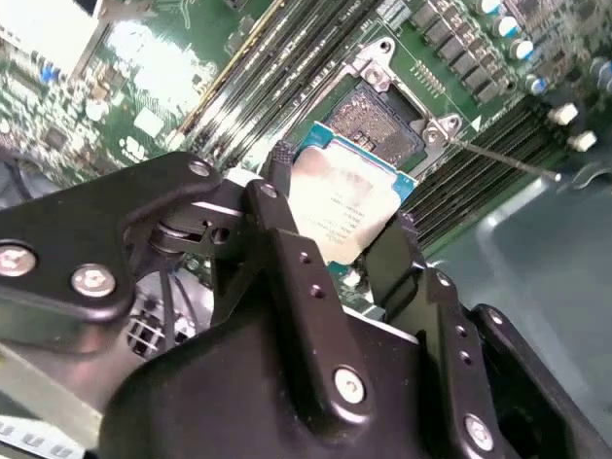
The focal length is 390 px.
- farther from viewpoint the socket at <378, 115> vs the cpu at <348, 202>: the socket
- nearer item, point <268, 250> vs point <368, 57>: point <268, 250>
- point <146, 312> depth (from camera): 305 millimeters
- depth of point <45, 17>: 180 millimeters
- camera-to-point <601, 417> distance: 135 millimeters
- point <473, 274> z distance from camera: 222 millimeters
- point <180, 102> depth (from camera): 208 millimeters
